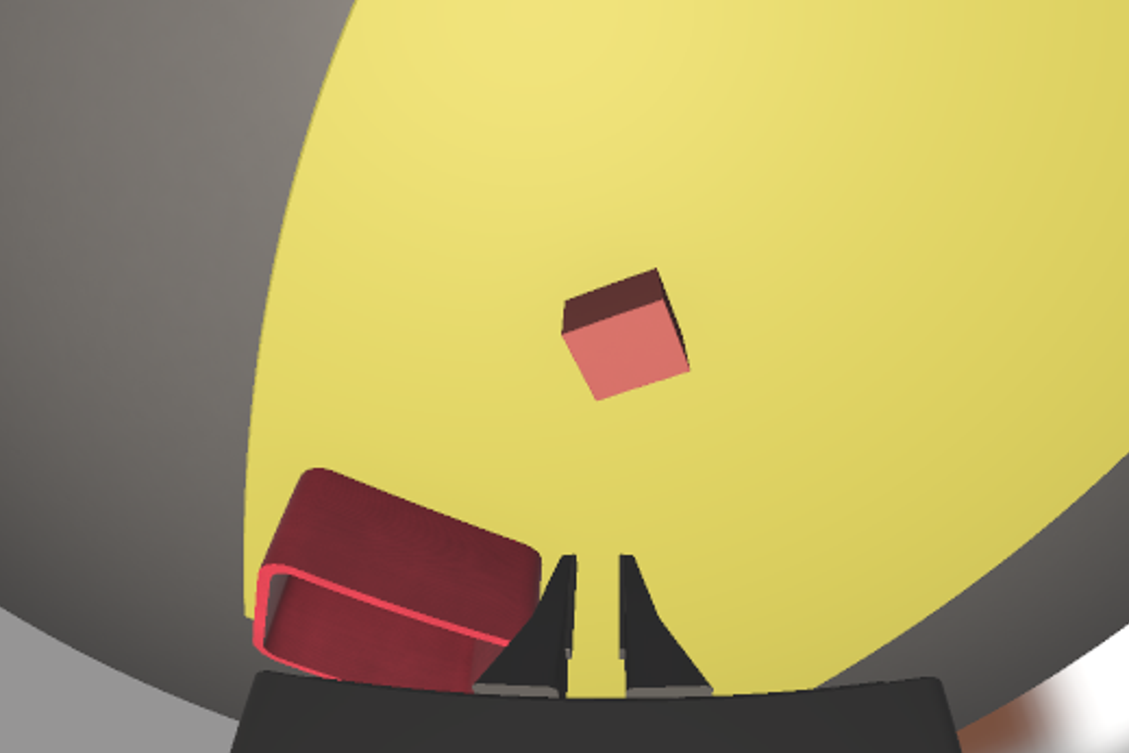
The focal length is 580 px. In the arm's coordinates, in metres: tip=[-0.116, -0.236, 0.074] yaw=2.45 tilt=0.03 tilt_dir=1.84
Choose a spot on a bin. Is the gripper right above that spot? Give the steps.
Bin: pixel (392, 573)
Spot straight below the gripper: (597, 344)
Gap right in the image ~ -0.117 m
Gap up in the image ~ -0.123 m
Image right, in the arm's axes = (cos(yaw), sin(yaw)) = (cos(2.45), sin(2.45)) = (-0.770, 0.638)
Image up, in the arm's axes = (-sin(yaw), cos(yaw)) = (-0.638, -0.770)
Move = gap right * image right + gap up * image up = -0.117 * (-0.770, 0.638) + (-0.123) * (-0.638, -0.770) = (0.169, 0.020) m
New position = tip + move = (-0.116, -0.236) + (0.169, 0.020) = (0.053, -0.216) m
Distance to move = sqrt(0.169**2 + 0.020**2) = 0.170 m
Lined up (within 0.02 m)? 0.170 >= 0.02, so no
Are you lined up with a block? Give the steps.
Block: pixel (625, 336)
Spot straight below the gripper: (597, 344)
Gap right in the image ~ 0.011 m
Gap up in the image ~ 0.004 m
Image right, in the arm's axes = (cos(yaw), sin(yaw)) = (cos(2.45), sin(2.45)) = (-0.770, 0.638)
Image up, in the arm's axes = (-sin(yaw), cos(yaw)) = (-0.638, -0.770)
Move = gap right * image right + gap up * image up = 0.011 * (-0.770, 0.638) + 0.004 * (-0.638, -0.770) = (-0.011, 0.004) m
New position = tip + move = (-0.116, -0.236) + (-0.011, 0.004) = (-0.127, -0.232) m
Distance to move = sqrt((-0.011)**2 + 0.004**2) = 0.012 m
Lined up (within 0.02 m)? 0.012 < 0.02, so yes
